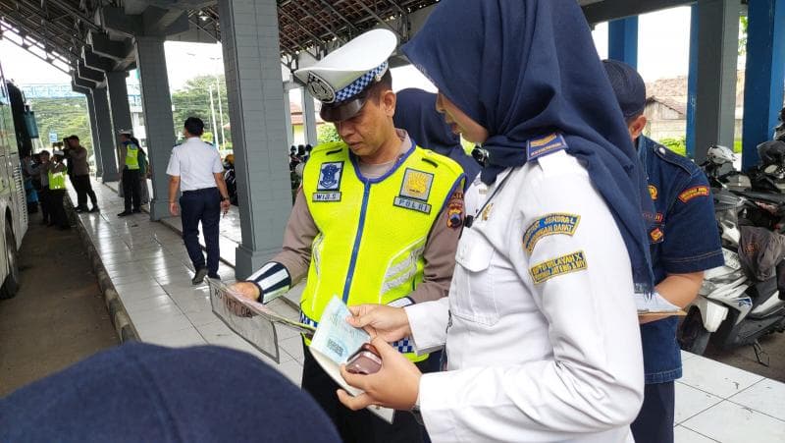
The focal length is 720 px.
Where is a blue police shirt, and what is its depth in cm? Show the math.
Location: (675, 244)
Opposite edges: (667, 381), (679, 155)
Span in pixels = √((679 - 667)² + (381 - 155)²) = 226 px
Real span ≈ 62.2 cm
Distance = focal length · real span / span in pixels = 720 · 62.2 / 226 = 198.2 cm
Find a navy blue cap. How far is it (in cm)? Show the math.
Location: (626, 87)
Opposite edges: (613, 60), (640, 114)
Span in pixels = √((640 - 613)² + (114 - 60)²) = 60 px
Real span ≈ 16.6 cm
Distance = focal length · real span / span in pixels = 720 · 16.6 / 60 = 199.2 cm
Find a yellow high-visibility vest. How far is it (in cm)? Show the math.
Location: (371, 225)
Opposite edges: (314, 321), (416, 146)
Span in pixels = √((416 - 314)² + (321 - 146)²) = 203 px
Real span ≈ 57.9 cm
Distance = focal length · real span / span in pixels = 720 · 57.9 / 203 = 205.4 cm
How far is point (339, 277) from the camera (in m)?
2.035
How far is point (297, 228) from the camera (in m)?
2.247
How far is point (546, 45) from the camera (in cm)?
134.9
